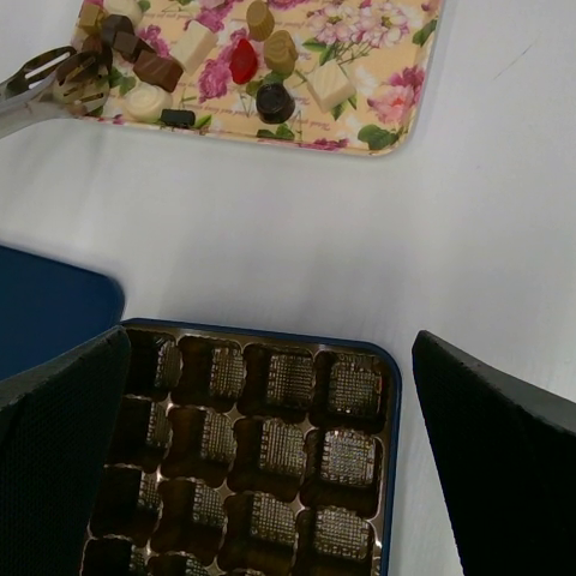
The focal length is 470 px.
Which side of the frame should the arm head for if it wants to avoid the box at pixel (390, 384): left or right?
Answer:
left
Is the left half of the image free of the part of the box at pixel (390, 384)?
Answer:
yes
